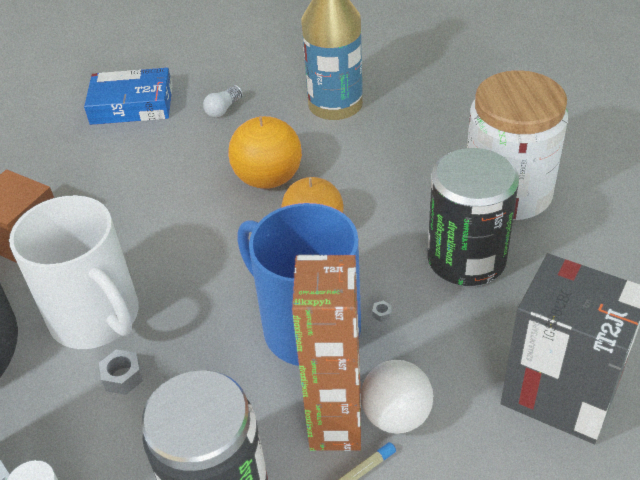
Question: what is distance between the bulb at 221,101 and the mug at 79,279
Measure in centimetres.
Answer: approx. 34.0 centimetres

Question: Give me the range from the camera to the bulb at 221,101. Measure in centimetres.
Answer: approx. 95.3 centimetres

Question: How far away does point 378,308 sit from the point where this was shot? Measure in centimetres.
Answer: approx. 75.4 centimetres

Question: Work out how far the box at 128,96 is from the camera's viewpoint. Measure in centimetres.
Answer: approx. 96.3 centimetres

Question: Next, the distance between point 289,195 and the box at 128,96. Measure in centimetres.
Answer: approx. 28.0 centimetres

